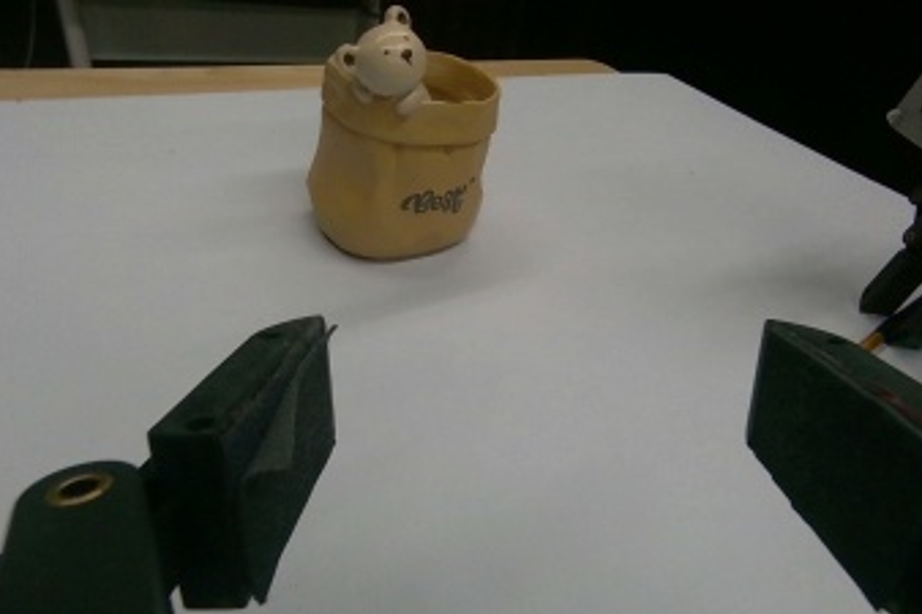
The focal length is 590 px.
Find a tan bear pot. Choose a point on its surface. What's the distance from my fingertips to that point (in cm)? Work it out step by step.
Where the fingertips would meet: pixel (534, 367), depth ≈ 11.4 cm
Tan bear pot: pixel (396, 170), depth ≈ 25.2 cm
Ahead = object depth - fingertip depth = 25.2 - 11.4 = 13.8 cm
Right of the fingertips ≈ -4.6 cm
Down from the fingertips ≈ -7.4 cm
Straight-line distance = sqrt(ahead^2 + right^2 + down^2) = sqrt(13.8^2 + (-4.6)^2 + (-7.4)^2) = 16.3 cm
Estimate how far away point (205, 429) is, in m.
0.067
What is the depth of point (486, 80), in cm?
27.9
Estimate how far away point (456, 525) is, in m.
0.185
